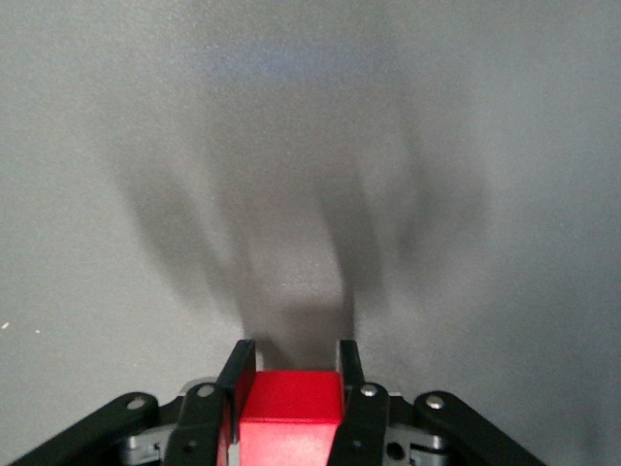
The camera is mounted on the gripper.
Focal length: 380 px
Operator: Where in the image can you see a red cube? Answer in JSON.
Robot: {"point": [289, 419]}
